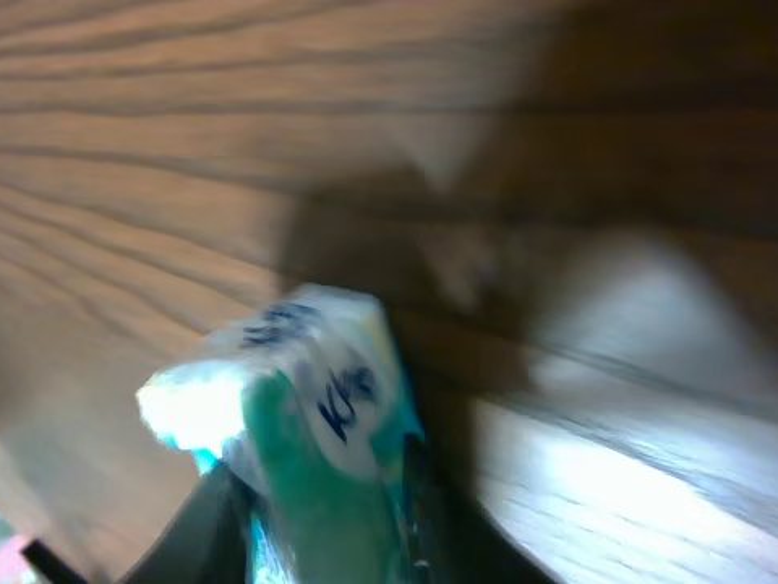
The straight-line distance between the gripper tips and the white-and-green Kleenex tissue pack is 27 millimetres.
